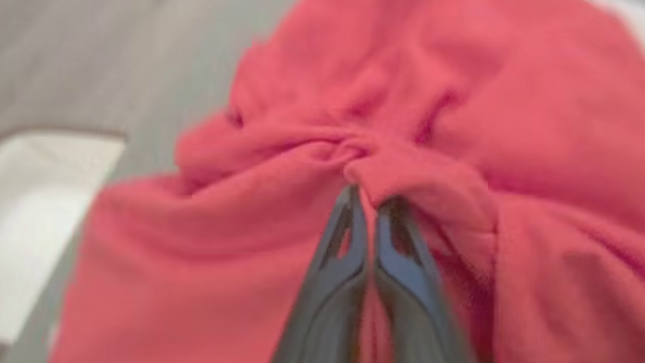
Depth-wise, the point at x=373, y=10 or the point at x=218, y=225: which comes first?
Options: the point at x=373, y=10 | the point at x=218, y=225
-> the point at x=218, y=225
Give the depth of the point at x=532, y=63 relative to the camera.
Options: 12 in | 3 in | 6 in | 24 in
-> 6 in
Of the two, the point at x=349, y=127 and the point at x=255, y=345, which is closest to the camera?
Options: the point at x=255, y=345 | the point at x=349, y=127
-> the point at x=255, y=345
From the camera, how far is the garment located at x=517, y=181?
Options: 10 in | 5 in | 3 in
-> 5 in
Work out how far the point at x=370, y=91 is from the camera's viewpoint.
Options: 7 in | 1 in | 2 in | 3 in
-> 7 in
From where this photo was taken, how far away is the point at x=31, y=342?
Options: 8 in | 2 in | 3 in
-> 8 in
The point at x=370, y=91 is how far from the point at x=255, y=345?
Options: 7 in | 13 in | 4 in | 25 in
-> 4 in
